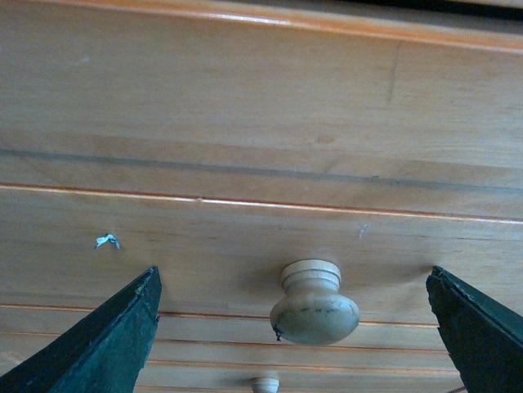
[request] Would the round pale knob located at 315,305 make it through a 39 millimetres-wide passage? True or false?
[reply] True
